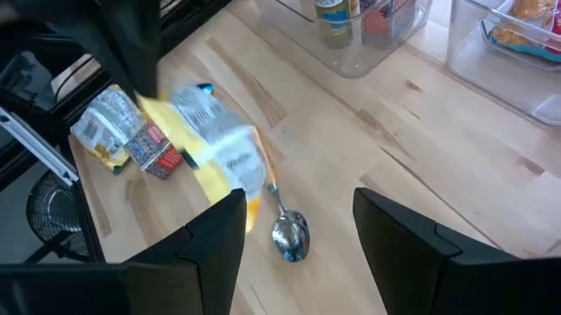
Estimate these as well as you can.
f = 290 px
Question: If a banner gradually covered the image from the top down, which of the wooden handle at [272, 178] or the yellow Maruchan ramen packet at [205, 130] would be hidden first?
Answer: the yellow Maruchan ramen packet

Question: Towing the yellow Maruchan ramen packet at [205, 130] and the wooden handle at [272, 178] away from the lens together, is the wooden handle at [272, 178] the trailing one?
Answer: no

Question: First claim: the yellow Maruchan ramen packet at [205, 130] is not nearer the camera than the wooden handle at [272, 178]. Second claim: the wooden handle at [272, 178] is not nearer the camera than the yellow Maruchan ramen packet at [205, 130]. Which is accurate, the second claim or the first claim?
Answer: the second claim

